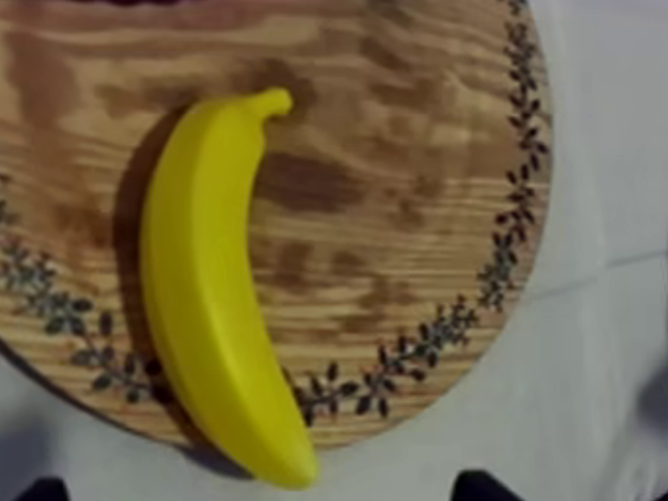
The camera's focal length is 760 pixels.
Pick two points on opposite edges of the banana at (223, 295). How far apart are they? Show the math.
Physical span ~ 13.1 cm
Edges: (210, 101), (235, 462)
Span in pixels = sqrt((235 - 210)**2 + (462 - 101)**2) = 362 px
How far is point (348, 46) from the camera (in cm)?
32.4
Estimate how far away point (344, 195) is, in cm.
32.3
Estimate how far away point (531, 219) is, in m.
0.367
